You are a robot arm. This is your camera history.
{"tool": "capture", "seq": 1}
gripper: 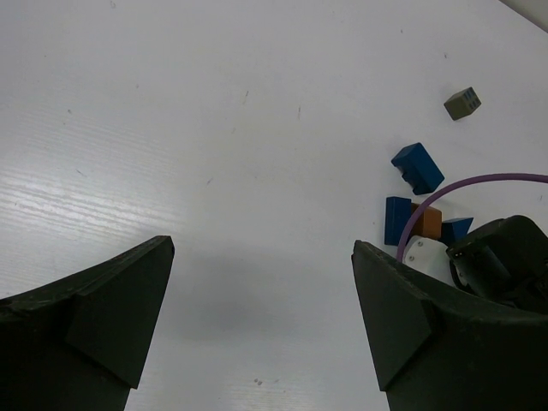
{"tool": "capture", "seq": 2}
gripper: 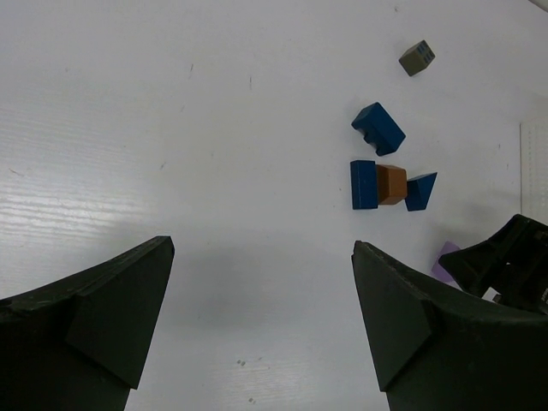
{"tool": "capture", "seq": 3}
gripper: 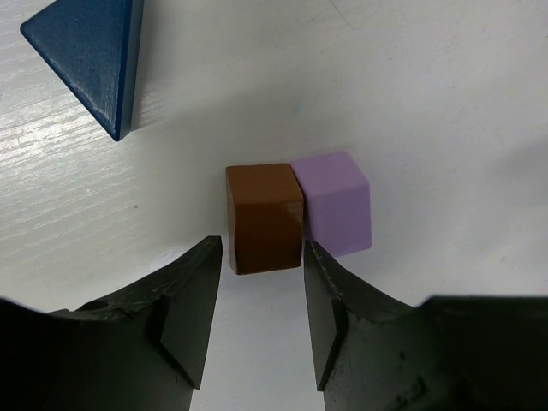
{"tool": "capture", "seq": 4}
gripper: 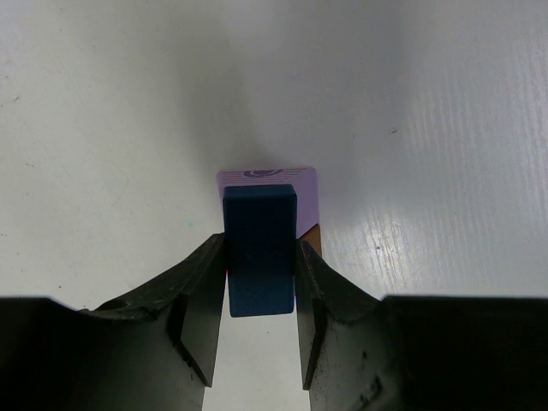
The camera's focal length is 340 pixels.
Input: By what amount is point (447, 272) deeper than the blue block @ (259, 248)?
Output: ~34 millimeters
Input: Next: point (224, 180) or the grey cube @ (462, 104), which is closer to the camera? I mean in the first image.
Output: point (224, 180)
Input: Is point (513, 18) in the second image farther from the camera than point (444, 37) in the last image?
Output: yes
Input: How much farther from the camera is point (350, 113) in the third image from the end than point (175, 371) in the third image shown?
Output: 335 millimeters
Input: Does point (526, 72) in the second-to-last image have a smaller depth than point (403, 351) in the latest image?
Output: no
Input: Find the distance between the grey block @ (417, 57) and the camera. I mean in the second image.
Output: ~442 millimeters
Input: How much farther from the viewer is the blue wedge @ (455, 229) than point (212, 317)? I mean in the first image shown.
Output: ~91 millimeters
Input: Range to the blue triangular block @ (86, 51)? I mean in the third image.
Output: ~101 millimeters
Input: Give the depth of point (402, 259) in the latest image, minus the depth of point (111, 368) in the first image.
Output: 80 millimeters
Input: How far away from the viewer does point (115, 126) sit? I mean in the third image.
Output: ~111 millimeters
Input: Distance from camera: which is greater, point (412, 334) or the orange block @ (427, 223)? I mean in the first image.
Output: the orange block @ (427, 223)
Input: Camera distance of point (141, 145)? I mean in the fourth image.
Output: ~182 millimeters
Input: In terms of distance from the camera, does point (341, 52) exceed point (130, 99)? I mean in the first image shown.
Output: yes
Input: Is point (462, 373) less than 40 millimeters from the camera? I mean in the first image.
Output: no
